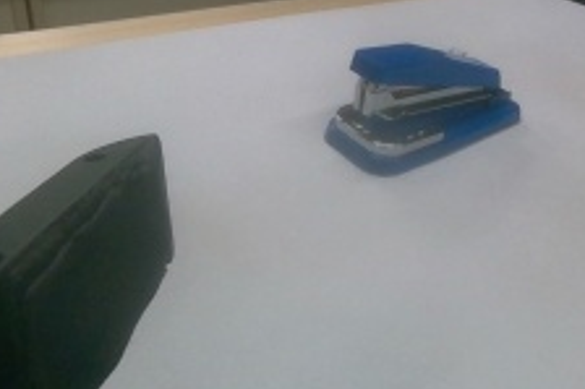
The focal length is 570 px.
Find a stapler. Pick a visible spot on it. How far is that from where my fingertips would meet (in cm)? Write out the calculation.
Where the fingertips would meet: pixel (425, 152), depth: about 11.2 cm
Stapler: pixel (432, 103), depth: about 33.4 cm
Ahead = object depth - fingertip depth = 33.4 - 11.2 = 22.2 cm
Right of the fingertips: about 2.5 cm
Down from the fingertips: about -1.6 cm
Distance = sqrt(ahead^2 + right^2 + down^2) = sqrt(22.2^2 + 2.5^2 + (-1.6)^2) = 22.4 cm
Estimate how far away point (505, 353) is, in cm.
20.9
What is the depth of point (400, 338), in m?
0.209
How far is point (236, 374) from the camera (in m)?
0.188
